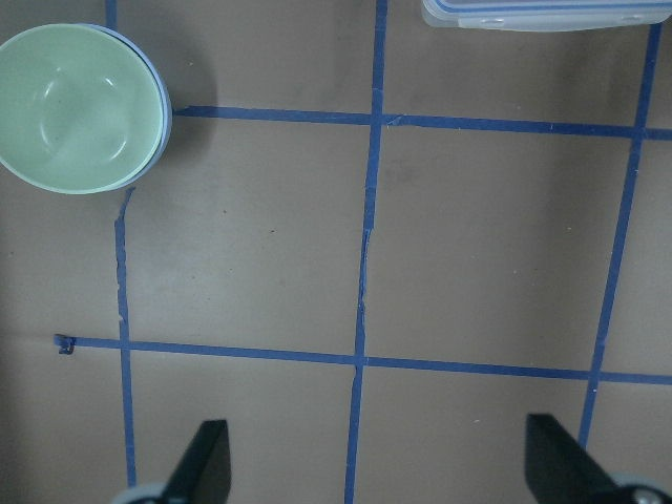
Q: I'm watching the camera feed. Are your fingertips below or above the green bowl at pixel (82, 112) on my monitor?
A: The fingertips appear below the green bowl at pixel (82, 112) in the photo.
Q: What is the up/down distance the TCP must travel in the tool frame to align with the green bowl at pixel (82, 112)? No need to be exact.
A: Jog 153 mm up.
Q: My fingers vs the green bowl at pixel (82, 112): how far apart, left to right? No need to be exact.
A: Estimate: 249 mm to the left.
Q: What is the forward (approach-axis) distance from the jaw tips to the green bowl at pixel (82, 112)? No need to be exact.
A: 308 mm.
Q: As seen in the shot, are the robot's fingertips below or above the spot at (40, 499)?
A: The robot's fingertips appear above the spot at (40, 499) in the shot.
